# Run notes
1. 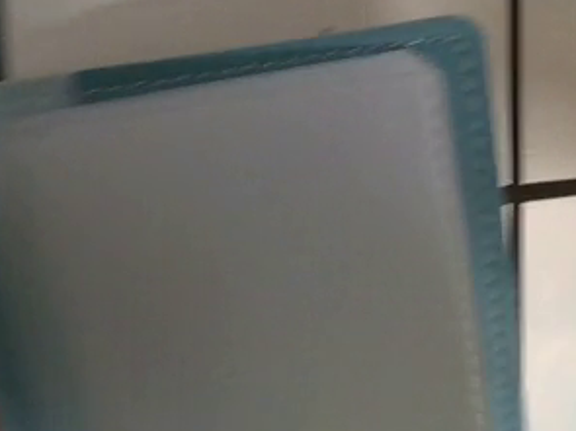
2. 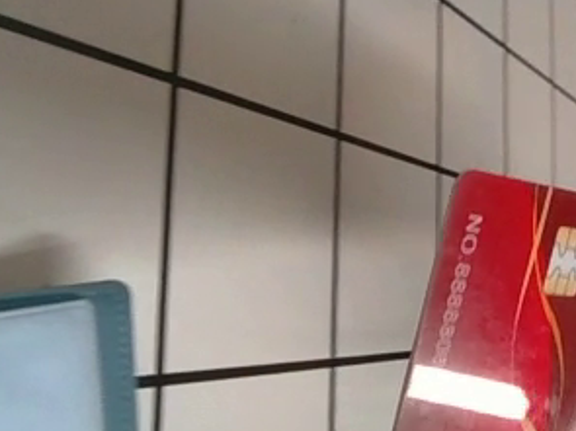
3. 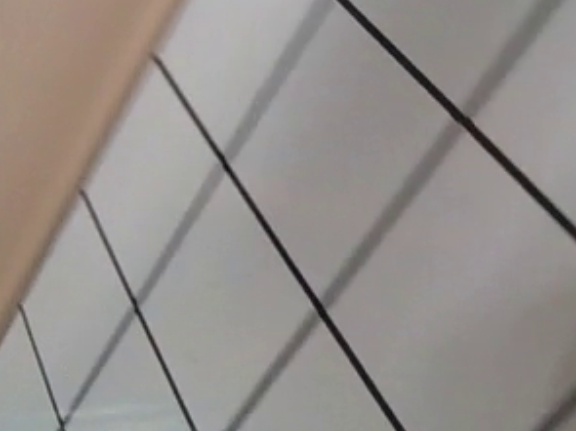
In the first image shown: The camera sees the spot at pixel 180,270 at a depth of 11 centimeters.
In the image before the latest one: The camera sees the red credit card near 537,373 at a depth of 12 centimeters.
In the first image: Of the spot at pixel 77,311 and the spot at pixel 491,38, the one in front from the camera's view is the spot at pixel 77,311.
